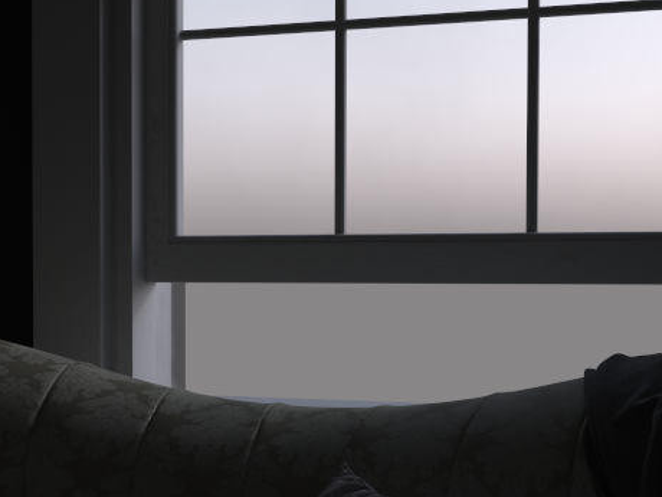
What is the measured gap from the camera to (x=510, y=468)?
194 centimetres

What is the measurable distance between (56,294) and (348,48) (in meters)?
0.86

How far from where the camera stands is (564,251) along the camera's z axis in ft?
8.34

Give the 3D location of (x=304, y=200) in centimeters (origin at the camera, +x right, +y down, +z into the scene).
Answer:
(-6, -10, 281)

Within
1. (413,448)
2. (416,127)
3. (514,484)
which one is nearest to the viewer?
(514,484)

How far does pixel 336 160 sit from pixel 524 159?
0.42m

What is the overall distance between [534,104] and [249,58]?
2.18 ft

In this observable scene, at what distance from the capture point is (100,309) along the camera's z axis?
2.88 meters

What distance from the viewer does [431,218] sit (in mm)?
2690

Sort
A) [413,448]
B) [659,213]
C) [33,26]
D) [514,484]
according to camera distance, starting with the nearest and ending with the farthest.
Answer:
[514,484], [413,448], [659,213], [33,26]

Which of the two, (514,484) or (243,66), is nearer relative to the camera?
(514,484)

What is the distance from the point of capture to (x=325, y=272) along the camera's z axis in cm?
275

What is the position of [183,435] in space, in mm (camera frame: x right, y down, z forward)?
(-256, 327, 2247)

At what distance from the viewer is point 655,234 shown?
8.11ft

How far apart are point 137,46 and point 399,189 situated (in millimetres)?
685

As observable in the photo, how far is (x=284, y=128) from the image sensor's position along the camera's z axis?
284 cm

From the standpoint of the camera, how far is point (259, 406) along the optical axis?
7.56ft

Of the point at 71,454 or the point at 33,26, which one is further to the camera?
the point at 33,26

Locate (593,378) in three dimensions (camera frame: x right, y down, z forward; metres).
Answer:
(0.42, 0.21, 2.01)

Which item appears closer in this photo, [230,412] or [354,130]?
[230,412]

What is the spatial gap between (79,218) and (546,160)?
1049 millimetres

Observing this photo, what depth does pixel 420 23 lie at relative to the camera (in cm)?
271

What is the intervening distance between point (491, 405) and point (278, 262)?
2.77 ft
